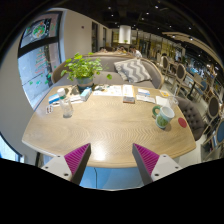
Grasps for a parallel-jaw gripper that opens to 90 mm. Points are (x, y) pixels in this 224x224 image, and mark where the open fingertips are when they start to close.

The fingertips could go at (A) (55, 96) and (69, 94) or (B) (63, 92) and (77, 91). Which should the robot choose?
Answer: A

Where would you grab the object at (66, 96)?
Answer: [[56, 97], [68, 93]]

